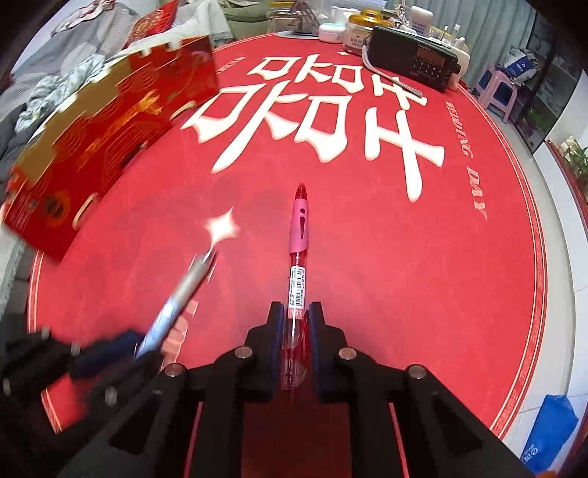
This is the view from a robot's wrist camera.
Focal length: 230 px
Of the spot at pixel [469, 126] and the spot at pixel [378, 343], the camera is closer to the spot at pixel [378, 343].
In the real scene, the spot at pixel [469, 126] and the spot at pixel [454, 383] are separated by 13.6in, point to point.
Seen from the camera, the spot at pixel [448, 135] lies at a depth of 8.3in.
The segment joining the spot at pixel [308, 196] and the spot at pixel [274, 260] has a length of 2.2in.
